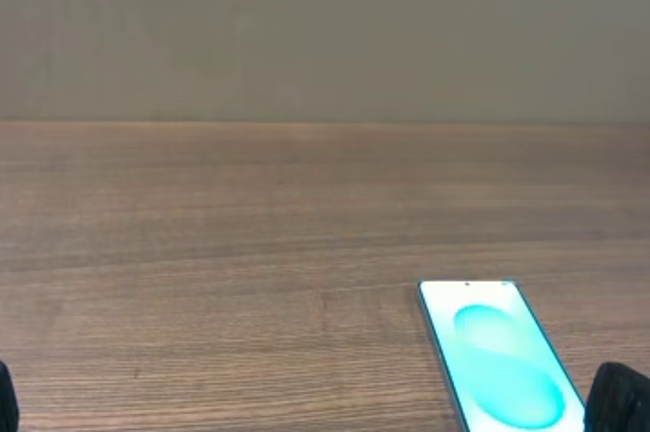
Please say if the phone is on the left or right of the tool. right
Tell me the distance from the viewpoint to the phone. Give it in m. 0.317 m
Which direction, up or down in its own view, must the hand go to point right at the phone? down
